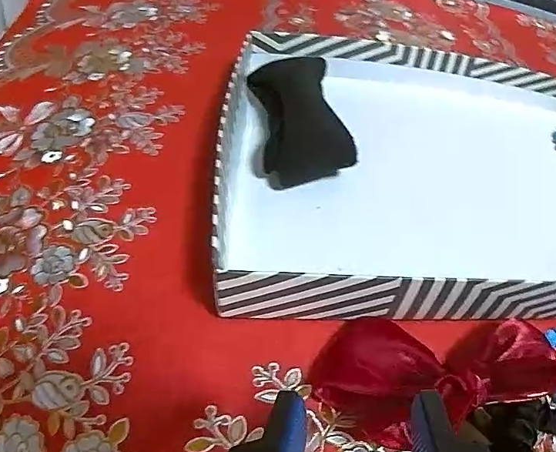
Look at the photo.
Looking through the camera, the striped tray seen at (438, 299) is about 204 millimeters away.
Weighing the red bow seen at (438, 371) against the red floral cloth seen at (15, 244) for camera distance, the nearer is the red bow.
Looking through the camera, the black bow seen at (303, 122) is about 274 millimeters away.
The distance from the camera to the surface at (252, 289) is 198 millimeters.
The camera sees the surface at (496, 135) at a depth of 334 millimeters.
